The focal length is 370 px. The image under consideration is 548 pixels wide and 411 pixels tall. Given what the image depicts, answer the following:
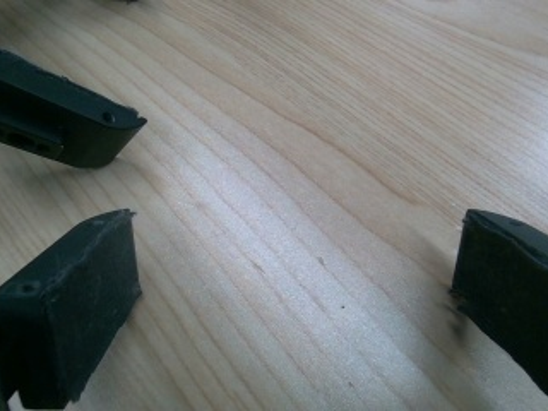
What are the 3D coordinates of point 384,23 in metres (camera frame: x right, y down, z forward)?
(0.045, -0.074, 0.151)

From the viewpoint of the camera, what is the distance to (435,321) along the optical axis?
0.10 meters

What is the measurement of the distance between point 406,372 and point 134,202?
86 millimetres

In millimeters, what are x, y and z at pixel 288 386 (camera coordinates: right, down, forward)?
(3, 43, 88)

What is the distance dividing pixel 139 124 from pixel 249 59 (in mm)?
53

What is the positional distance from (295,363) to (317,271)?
0.02 metres

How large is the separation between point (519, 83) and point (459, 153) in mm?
43

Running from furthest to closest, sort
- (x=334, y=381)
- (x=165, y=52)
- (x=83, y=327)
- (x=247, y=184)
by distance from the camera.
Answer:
(x=165, y=52) → (x=247, y=184) → (x=334, y=381) → (x=83, y=327)

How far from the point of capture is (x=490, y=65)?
0.460ft

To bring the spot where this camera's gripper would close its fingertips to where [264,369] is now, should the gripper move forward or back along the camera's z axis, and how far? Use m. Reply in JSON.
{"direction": "back", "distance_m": 0.023}

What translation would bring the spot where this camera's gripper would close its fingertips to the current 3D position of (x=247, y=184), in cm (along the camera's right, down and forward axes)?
(-1.4, -1.3, 0.1)

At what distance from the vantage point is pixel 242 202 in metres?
0.11

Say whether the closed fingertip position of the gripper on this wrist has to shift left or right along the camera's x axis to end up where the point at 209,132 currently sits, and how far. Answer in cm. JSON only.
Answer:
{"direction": "left", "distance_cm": 2.7}

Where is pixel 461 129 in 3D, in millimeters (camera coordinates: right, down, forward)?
(63, -26, 126)

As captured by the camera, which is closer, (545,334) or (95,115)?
(545,334)

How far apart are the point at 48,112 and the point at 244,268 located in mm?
66

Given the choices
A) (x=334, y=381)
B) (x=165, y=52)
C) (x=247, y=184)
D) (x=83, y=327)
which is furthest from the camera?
(x=165, y=52)

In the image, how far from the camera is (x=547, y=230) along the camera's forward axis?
0.11 metres

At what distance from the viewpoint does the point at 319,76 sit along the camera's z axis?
13.6 cm

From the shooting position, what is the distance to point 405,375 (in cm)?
8.9

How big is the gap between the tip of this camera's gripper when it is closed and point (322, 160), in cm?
2.4

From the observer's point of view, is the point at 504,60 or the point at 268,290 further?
the point at 504,60

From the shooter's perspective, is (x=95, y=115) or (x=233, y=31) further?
(x=233, y=31)

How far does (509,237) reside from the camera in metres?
0.07

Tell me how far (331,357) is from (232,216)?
0.151 ft

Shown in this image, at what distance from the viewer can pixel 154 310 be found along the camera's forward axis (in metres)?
0.10

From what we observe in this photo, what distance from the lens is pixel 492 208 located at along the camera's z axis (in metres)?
0.11
